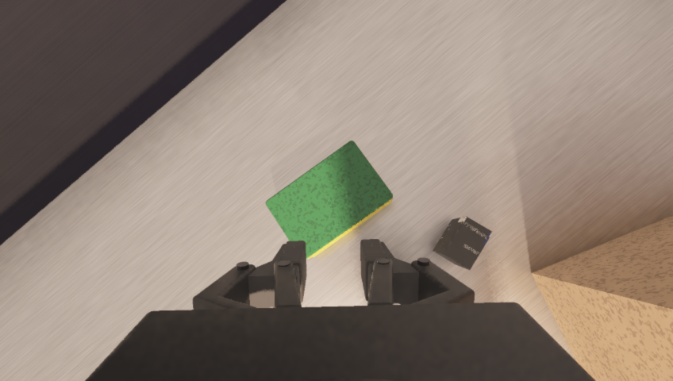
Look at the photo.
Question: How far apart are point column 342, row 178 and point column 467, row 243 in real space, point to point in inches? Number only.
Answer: 4

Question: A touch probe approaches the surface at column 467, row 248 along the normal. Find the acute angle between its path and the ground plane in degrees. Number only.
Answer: 90

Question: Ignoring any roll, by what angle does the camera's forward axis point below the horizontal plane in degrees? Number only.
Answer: 80

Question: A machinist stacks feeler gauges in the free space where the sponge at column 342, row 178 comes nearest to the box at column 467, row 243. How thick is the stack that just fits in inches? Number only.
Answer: 2

